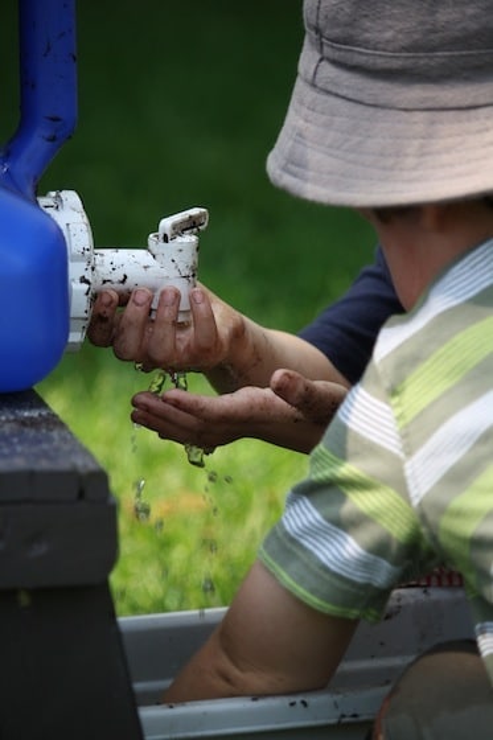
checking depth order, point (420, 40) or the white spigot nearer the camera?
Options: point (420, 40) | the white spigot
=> point (420, 40)
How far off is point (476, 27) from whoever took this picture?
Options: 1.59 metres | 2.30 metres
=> 1.59 metres
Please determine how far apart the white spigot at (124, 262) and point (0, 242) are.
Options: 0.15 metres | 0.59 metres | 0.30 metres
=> 0.30 metres
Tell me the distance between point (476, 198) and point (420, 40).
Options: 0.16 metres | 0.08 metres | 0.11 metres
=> 0.11 metres
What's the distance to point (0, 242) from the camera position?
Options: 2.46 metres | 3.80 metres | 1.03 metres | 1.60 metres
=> 1.60 metres
